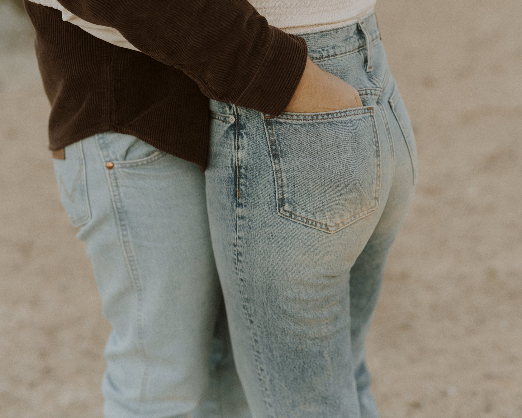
Along the viewing direction, how far away is the denim back pocket seen at x=326, y=166 (mm)?
roughly 874 mm
does the denim belt loop seen at x=368, y=46 exceed 2000 mm in distance from the camera
(Y/N)
N
Is the corduroy sleeve cuff seen at x=276, y=74 nearer than 1200 mm to the camera or not? (Y/N)
Y
I'd like the distance from the camera to the point at x=78, y=58. Measure in mm.
roughly 920 mm
Would the point at x=218, y=93 be more than 370 mm from the camera in this shot? (Y/N)
Y
depth of the point at x=261, y=124
Measure in mm.
roughly 876 mm
How far does the camera sit from the point at x=348, y=103 (mm)?
roughly 888 mm
Taking depth into account, what's the distance between the corduroy sleeve cuff seen at x=276, y=74 and the denim belt loop seen at x=368, y=46 (mm)?
roughly 159 mm
